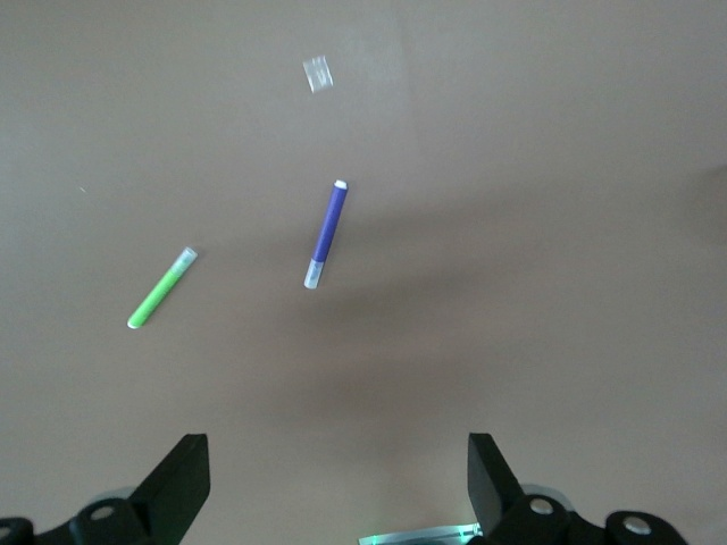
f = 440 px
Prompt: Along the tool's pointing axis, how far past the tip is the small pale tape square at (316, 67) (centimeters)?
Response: 32.5

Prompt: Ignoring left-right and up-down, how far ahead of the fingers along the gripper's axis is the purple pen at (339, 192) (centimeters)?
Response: 35.0

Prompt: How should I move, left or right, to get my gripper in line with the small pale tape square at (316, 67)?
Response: left

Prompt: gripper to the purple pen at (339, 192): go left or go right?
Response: left

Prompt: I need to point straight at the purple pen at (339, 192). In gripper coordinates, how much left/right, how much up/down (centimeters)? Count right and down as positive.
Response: (-2.2, -12.9)

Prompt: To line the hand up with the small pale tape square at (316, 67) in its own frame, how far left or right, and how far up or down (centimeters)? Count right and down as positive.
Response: (-4.4, -25.8)

